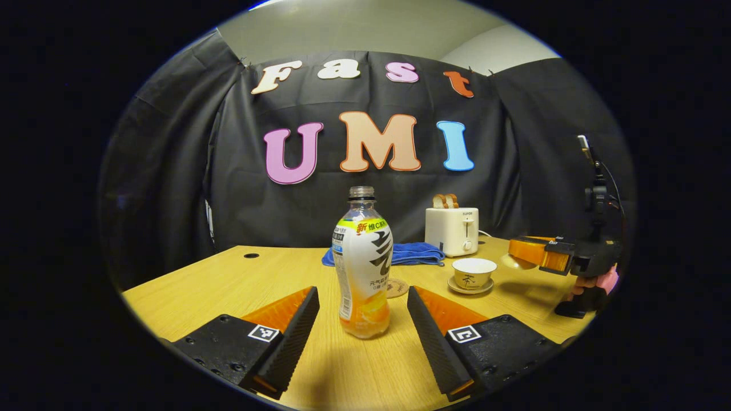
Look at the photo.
what's the real distance point (519, 207) to point (313, 182) Answer: My estimate is 45.6 in.
Check which of point (324, 107) and point (371, 283) is farther from the camera. Answer: Looks like point (324, 107).
Identify whichever of point (362, 250) and point (519, 207) lies farther from the camera. Answer: Point (519, 207), by depth.
What depth does the camera see point (313, 182) at? Answer: The camera is 32.1 in from point (313, 182).
Calculate the distance from point (324, 107) to point (371, 283). Answer: Close to 36.4 in.
Depth estimate for point (241, 191), please. Answer: 29.7 in from the camera.
please estimate depth for point (412, 144) Answer: Estimated at 32.6 in.
Any idea how far point (412, 144) is from point (362, 250)? Answer: 31.5 in or so.
